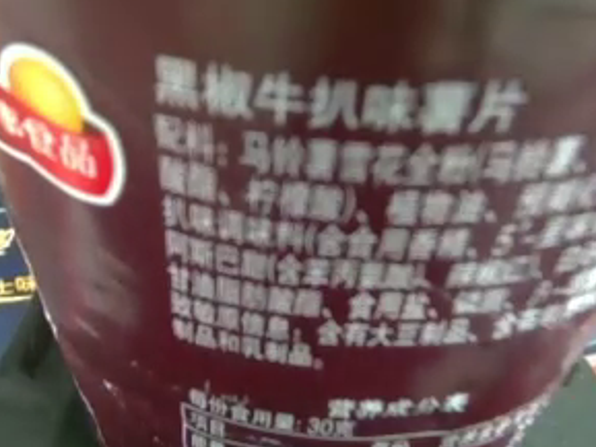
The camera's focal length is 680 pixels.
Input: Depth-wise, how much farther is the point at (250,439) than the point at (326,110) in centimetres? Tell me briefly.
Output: By about 2.5 cm.
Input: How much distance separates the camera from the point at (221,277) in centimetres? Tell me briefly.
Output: Close to 4.7 cm.
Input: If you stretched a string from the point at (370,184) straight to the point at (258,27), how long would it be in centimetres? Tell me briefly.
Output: Best guess: 1.2 cm.
